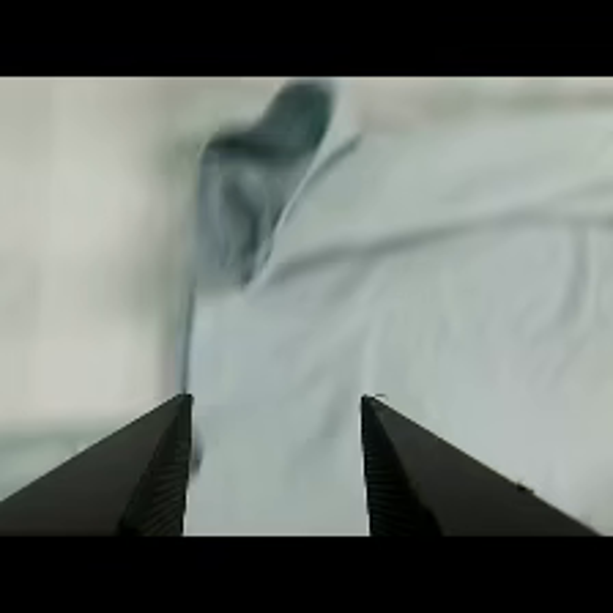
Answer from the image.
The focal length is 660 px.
range to the spot at (463, 411) (mm) = 438
closer to camera (the spot at (80, 409) vs the spot at (587, 233)) = spot at (80, 409)
the spot at (91, 409) observed depth (mm) = 278
the spot at (108, 466) camera distance (mm) = 86
farther from lens, the spot at (187, 318) or the spot at (321, 318) = spot at (321, 318)
dist the spot at (463, 411) to the spot at (80, 409) (mm) = 263
the spot at (321, 318) to the spot at (187, 318) straight line (mm) = 79
